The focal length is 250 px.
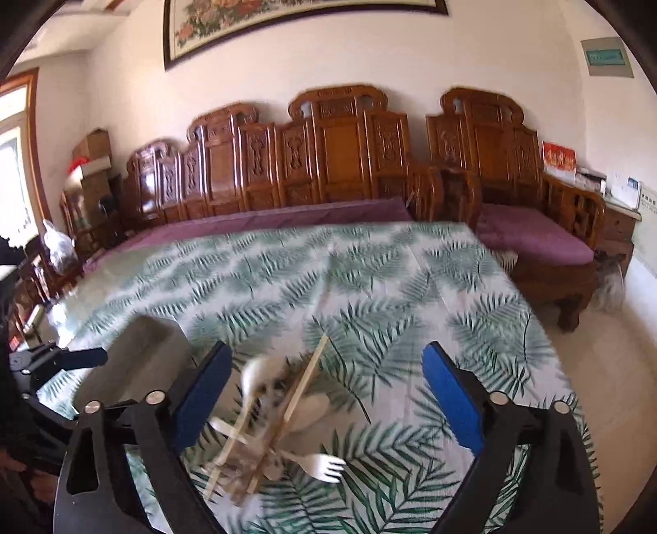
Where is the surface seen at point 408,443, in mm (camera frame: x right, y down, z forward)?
(77, 157, 193)

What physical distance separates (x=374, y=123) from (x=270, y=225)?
72.5 cm

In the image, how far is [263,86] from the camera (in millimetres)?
1087

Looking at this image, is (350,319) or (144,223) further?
(144,223)

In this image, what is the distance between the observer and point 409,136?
106.7 centimetres

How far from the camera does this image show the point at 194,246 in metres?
0.693

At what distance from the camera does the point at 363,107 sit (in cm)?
105.6

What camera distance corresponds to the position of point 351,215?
1059 mm

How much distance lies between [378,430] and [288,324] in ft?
0.664

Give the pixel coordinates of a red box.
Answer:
[559, 158]

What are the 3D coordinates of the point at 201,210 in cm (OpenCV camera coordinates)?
(-77.6, -41.1, 139.6)

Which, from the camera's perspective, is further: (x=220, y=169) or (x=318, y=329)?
(x=220, y=169)

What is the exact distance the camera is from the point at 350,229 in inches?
25.14

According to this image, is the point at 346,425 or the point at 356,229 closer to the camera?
the point at 346,425

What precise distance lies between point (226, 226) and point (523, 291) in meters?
1.307

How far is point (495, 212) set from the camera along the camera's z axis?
0.918 meters

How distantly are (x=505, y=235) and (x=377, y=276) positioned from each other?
602mm

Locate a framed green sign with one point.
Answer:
(604, 58)

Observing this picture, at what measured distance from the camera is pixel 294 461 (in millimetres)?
190

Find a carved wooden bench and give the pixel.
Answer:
[329,156]
